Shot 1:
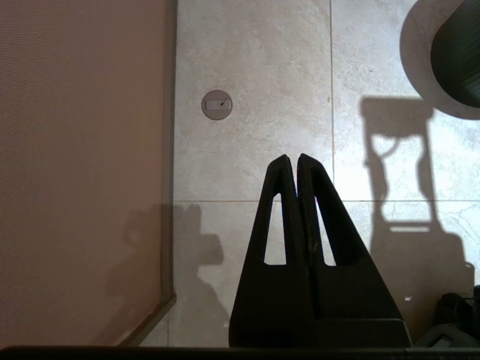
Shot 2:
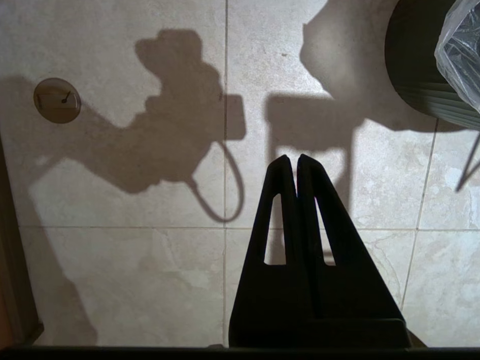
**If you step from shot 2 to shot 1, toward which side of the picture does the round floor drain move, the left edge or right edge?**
Right edge

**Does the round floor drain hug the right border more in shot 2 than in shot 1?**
No

